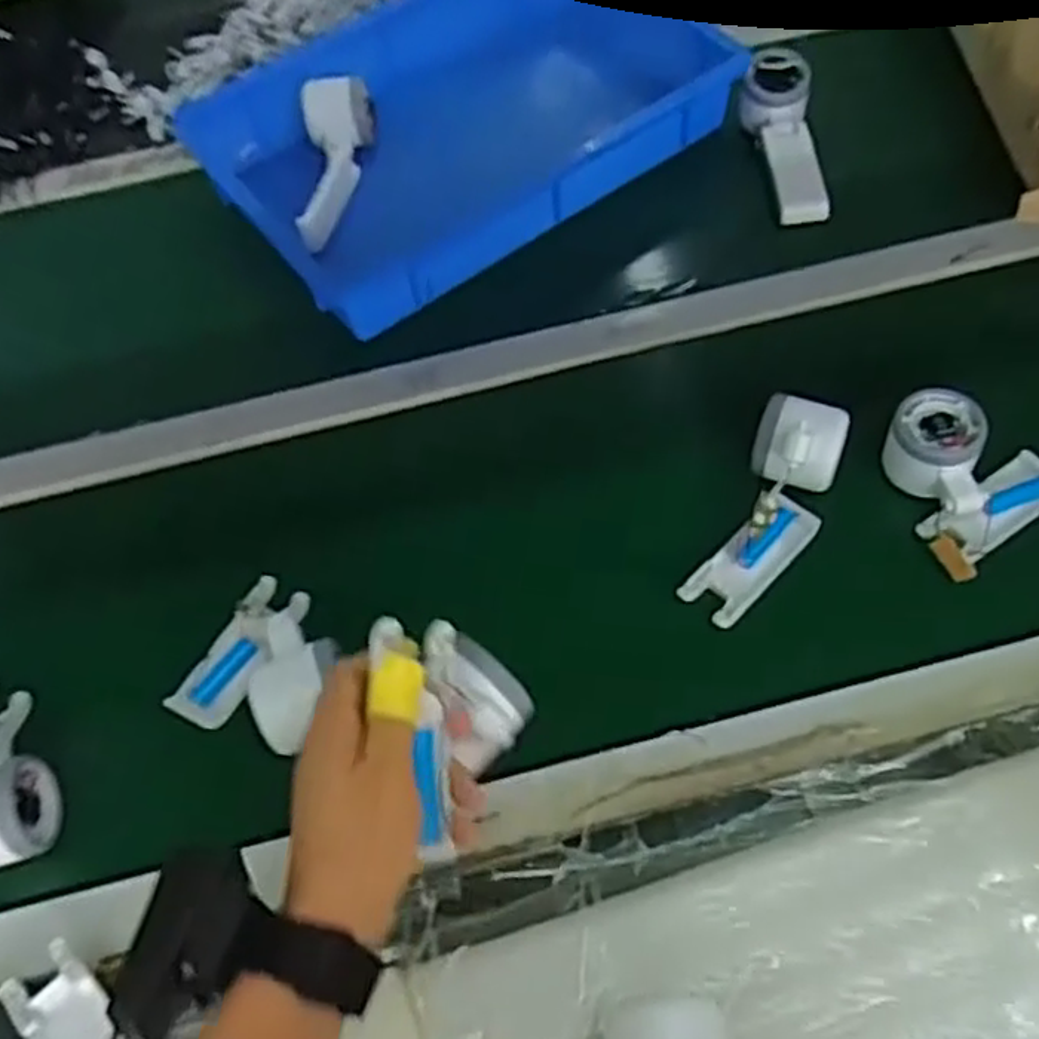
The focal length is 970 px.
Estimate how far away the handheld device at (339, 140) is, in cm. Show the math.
Opposite edges: (327, 77), (320, 252)
Physical size ≈ 15.5 cm
Apparent size = √((327 - 320)² + (252 - 77)²) = 175 px
Depth = focal length · physical size / apparent size = 970 · 15.5 / 175 = 85.9 cm
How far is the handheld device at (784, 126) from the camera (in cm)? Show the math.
Opposite edges: (767, 48), (794, 226)
Physical size ≈ 15.5 cm
Apparent size = √((794 - 767)² + (226 - 48)²) = 180 px
Depth = focal length · physical size / apparent size = 970 · 15.5 / 180 = 83.5 cm
